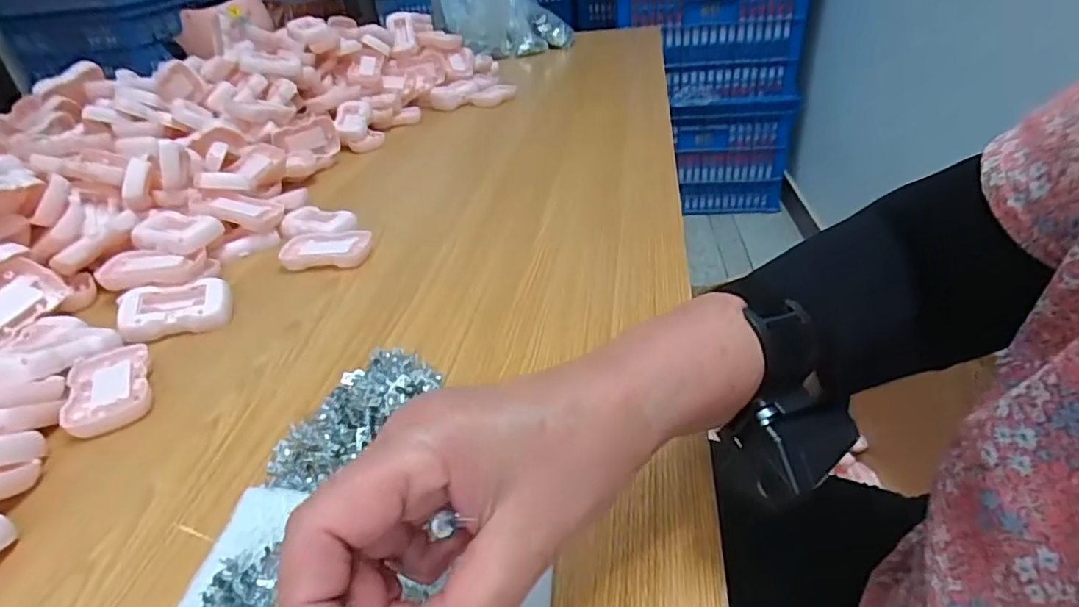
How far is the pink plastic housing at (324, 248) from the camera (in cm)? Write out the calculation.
Opposite edges: (278, 255), (371, 247)
True size ≈ 9.7 cm
Size in pixels = sqrt((371 - 278)^2 + (255 - 247)^2) = 93 px
Focal length ≈ 590 px
Distance from the camera = focal length * true size / size in pixels = 590 * 9.7 / 93 = 61.5 cm
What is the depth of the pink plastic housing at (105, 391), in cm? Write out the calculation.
Opposite edges: (60, 408), (151, 408)
True size ≈ 6.8 cm
Size in pixels = 151 - 60 = 91 px
Distance from the camera = focal length * true size / size in pixels = 590 * 6.8 / 91 = 44.1 cm
